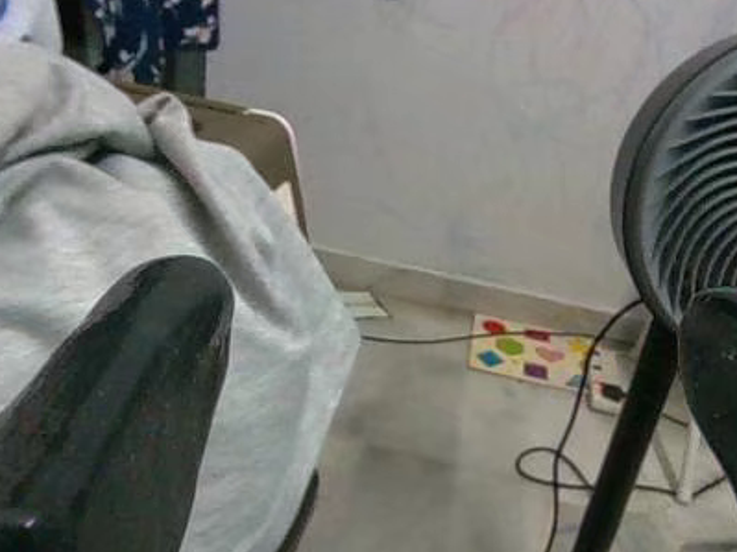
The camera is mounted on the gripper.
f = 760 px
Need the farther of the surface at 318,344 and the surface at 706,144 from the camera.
The surface at 706,144.

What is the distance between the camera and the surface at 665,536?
118.3 cm.

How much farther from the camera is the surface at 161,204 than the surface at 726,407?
17.2 cm.

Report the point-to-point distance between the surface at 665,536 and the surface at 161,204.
116.0 cm.

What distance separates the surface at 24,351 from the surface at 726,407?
18.2 cm.

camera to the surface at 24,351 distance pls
21.0 cm.

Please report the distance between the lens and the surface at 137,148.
29.0 cm.

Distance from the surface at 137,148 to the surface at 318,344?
11.1 cm.

